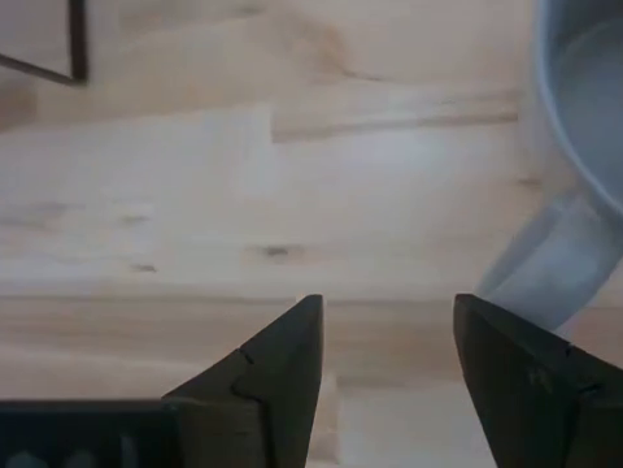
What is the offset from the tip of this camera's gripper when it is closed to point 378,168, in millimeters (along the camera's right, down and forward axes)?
(10, -49, 82)

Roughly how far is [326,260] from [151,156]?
0.364ft

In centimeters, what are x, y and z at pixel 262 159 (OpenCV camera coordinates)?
(-2.3, -3.6, 21.0)

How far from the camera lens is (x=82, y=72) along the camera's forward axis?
0.245 metres

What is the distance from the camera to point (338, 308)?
0.653 feet

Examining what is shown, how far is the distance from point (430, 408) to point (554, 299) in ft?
0.364

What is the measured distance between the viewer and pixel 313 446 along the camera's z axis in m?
0.206

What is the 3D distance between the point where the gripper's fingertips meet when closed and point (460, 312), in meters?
0.018

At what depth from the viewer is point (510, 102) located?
6.67 inches

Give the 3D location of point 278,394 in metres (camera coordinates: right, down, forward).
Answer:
(-0.005, 0.025, 0.065)

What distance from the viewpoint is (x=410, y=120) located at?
0.184 meters

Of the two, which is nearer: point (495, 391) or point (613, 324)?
point (495, 391)

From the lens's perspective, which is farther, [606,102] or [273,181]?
[273,181]

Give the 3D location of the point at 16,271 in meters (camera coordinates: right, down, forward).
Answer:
(-0.177, 0.022, 0.268)

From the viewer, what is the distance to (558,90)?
16.0cm

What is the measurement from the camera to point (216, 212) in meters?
0.220

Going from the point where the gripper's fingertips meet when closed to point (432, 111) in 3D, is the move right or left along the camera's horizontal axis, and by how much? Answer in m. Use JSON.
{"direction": "right", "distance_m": 0.033}

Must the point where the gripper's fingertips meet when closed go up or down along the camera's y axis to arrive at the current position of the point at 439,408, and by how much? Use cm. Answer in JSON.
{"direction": "down", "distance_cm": 6.0}

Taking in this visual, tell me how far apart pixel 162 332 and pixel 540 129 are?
8.27 inches

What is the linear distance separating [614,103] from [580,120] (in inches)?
0.55

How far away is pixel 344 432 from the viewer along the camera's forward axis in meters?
0.200

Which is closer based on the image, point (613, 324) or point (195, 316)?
point (613, 324)

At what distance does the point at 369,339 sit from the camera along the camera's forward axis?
0.194 metres

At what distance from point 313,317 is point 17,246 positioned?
0.819ft

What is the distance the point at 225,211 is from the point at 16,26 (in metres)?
0.173

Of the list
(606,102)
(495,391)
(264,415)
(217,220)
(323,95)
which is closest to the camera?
(264,415)

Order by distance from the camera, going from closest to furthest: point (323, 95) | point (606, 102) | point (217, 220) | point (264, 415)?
point (264, 415), point (606, 102), point (323, 95), point (217, 220)
